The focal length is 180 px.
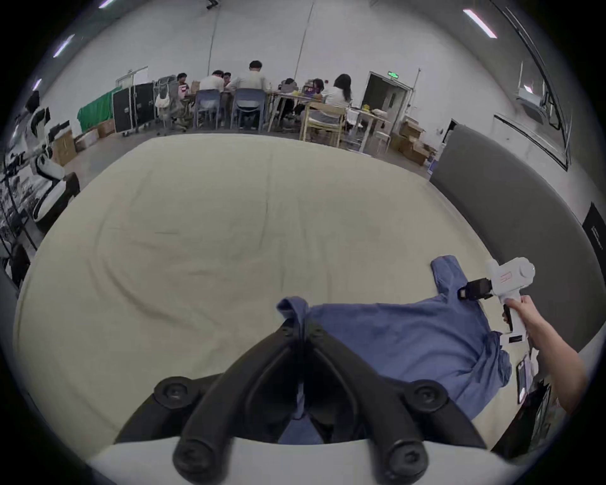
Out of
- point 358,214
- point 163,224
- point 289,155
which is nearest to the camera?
point 163,224

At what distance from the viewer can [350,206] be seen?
1.660 feet

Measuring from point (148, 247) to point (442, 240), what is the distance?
2.749 ft

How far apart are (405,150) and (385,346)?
5803 millimetres

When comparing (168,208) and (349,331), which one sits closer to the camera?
(349,331)

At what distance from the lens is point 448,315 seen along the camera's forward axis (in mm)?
289

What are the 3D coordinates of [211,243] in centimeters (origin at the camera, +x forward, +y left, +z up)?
(31.8, 17.7, -0.1)

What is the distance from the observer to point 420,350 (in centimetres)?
21.5

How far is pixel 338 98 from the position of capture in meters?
1.832

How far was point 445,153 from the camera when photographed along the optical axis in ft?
2.906

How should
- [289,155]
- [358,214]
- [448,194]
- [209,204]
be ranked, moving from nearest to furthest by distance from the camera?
[209,204]
[358,214]
[289,155]
[448,194]

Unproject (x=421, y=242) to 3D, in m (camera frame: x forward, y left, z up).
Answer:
(0.465, -0.356, 0.001)

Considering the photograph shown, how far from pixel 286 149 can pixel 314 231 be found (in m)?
0.557

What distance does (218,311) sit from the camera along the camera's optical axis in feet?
0.775

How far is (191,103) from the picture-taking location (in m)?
2.307

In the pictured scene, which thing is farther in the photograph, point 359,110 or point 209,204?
point 359,110

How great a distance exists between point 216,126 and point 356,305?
145.30 inches

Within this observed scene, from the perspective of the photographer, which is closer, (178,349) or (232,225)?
(178,349)

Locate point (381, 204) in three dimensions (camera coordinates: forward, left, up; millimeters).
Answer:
(567, -267, 134)

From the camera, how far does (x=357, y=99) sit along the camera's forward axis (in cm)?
418.1

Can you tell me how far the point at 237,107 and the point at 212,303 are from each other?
9.526ft

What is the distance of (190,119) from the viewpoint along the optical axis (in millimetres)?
2588

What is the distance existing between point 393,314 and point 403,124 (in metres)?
6.450
